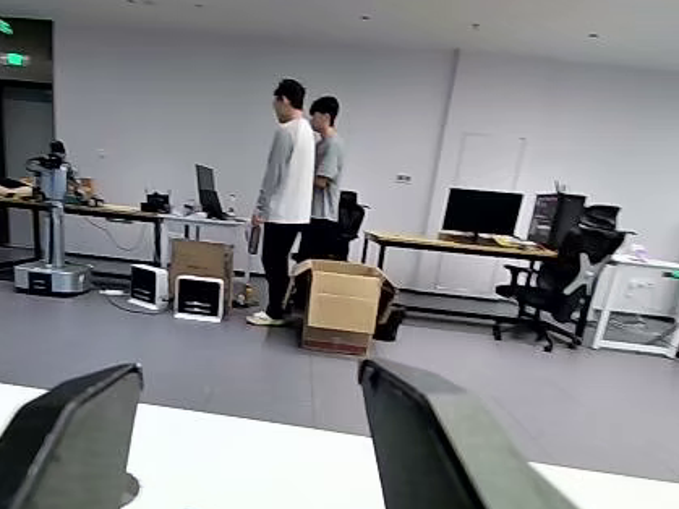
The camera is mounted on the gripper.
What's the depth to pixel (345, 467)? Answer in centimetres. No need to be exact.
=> Approximately 39 cm.
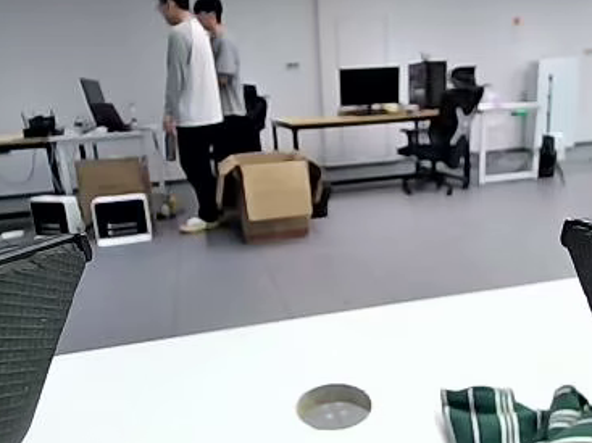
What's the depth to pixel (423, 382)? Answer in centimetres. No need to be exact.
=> Approximately 36 cm.
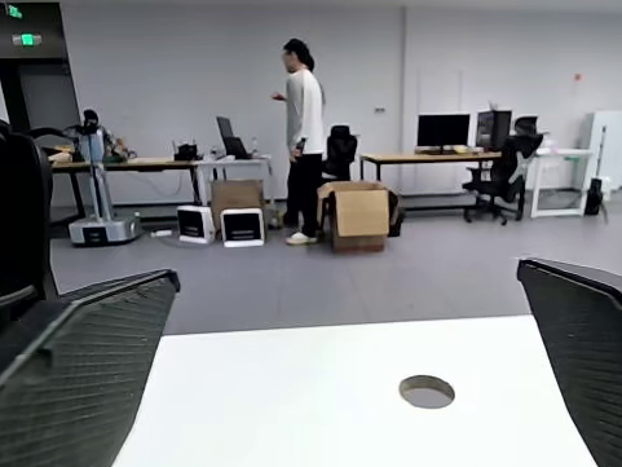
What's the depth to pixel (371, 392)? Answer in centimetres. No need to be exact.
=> Approximately 35 cm.
